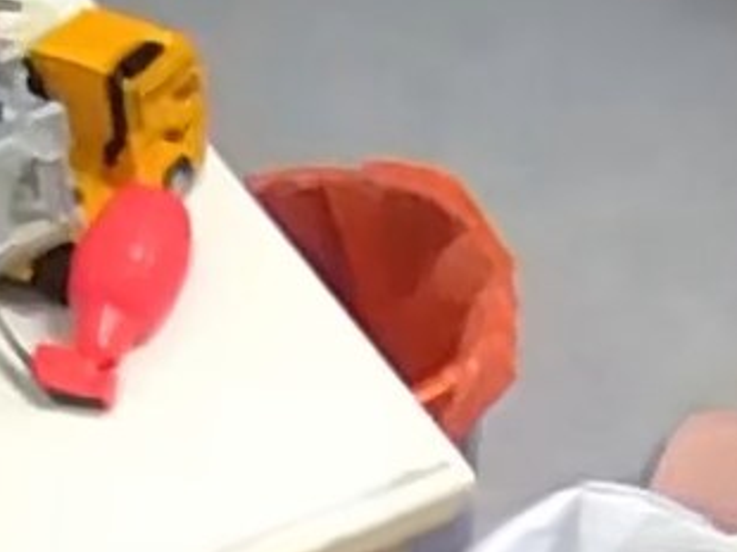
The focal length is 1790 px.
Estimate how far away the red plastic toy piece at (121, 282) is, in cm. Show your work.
Edges: (162, 187), (72, 404)
True span ~ 9.4 cm
Span in pixels = sqrt((162 - 72)**2 + (404 - 187)**2) = 235 px
Depth = focal length * true span / span in pixels = 1790 * 9.4 / 235 = 71.6 cm
